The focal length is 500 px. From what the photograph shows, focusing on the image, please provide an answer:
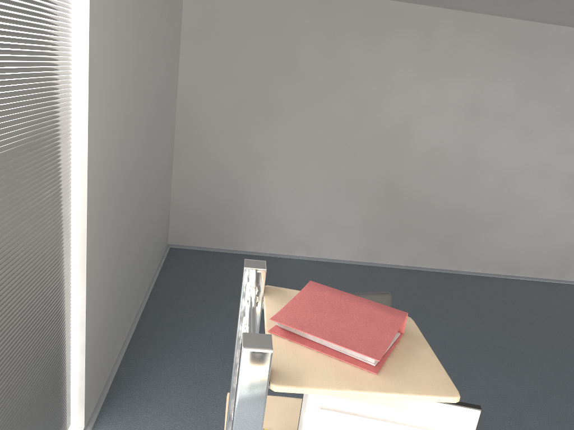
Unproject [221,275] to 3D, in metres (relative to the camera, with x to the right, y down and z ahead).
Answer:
(-0.70, 0.64, 5.26)

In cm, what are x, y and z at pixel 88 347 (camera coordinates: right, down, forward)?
(-112, 75, 280)

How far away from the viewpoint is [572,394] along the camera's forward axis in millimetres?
3939

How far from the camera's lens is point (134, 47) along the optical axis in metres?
3.18

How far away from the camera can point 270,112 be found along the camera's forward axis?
5480 mm

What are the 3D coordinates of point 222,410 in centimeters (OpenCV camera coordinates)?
(-42, 128, 324)

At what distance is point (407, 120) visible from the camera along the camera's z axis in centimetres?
562

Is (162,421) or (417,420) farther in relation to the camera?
(162,421)

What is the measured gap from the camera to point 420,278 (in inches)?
232

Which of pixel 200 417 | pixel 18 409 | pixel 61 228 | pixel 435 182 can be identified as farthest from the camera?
pixel 435 182

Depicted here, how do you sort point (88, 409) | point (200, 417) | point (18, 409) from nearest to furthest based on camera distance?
point (18, 409) → point (88, 409) → point (200, 417)

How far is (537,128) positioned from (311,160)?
2.65 m

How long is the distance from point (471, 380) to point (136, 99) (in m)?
3.31

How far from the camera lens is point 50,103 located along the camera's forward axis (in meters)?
2.07

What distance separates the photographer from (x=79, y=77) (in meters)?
2.32

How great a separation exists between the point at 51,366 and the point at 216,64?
3730mm

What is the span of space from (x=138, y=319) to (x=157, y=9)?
250 cm

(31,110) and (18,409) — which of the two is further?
(18,409)

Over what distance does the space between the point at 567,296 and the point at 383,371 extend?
5621 millimetres

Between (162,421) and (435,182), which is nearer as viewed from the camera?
(162,421)

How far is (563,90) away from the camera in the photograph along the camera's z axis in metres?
5.64

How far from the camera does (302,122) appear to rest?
5539 mm

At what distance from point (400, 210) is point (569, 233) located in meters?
2.19
